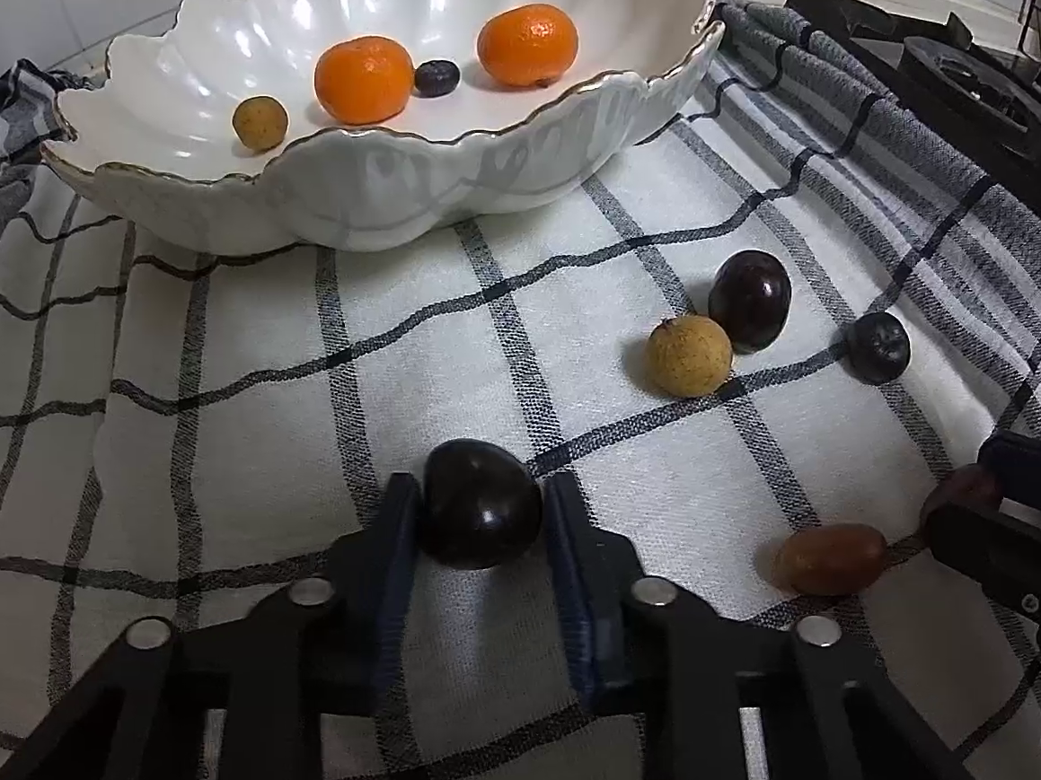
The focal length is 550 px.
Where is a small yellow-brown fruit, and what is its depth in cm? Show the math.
Location: (689, 351)
Edge pixels: (689, 315), (689, 397)
Apparent size = 397 − 315 = 82 px
Actual size ≈ 2.1 cm
Depth = focal length × actual size / apparent size = 550 × 2.1 / 82 = 14.1 cm
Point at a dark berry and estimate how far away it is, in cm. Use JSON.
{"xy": [878, 347], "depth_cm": 13.5}
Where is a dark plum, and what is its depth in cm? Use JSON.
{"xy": [748, 302], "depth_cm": 14.1}
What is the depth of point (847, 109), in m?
0.192
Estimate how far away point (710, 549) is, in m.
0.117
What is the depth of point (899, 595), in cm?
10.0
